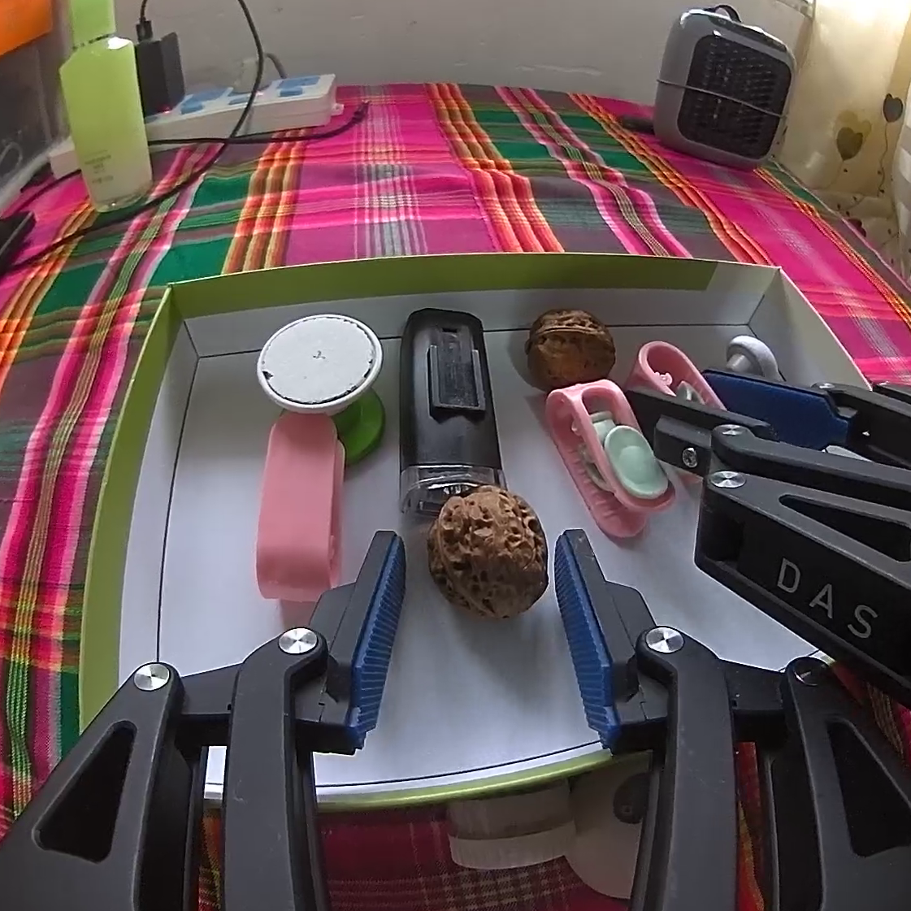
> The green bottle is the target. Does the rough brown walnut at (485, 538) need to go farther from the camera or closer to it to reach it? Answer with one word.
farther
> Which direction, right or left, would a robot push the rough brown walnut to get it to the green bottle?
left
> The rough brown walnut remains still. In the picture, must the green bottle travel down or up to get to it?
down
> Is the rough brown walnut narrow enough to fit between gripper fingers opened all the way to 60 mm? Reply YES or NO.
YES
